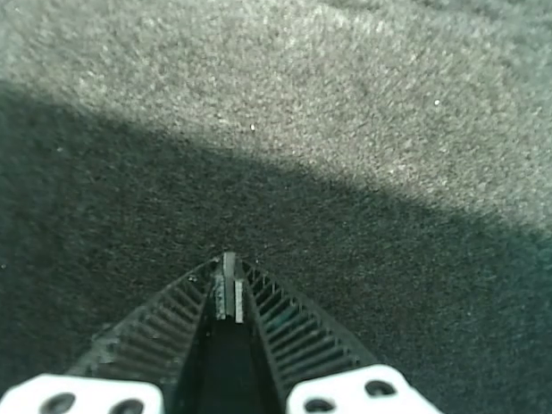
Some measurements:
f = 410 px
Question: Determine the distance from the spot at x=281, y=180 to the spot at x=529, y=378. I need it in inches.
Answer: 4.8 inches

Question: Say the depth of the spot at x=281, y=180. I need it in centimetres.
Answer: 14.2 centimetres

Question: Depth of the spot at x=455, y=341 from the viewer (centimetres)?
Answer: 15.5 centimetres

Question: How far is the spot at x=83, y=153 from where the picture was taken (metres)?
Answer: 0.135 metres

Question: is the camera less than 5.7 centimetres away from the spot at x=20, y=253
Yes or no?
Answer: no

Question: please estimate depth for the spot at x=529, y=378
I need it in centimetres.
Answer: 15.9 centimetres

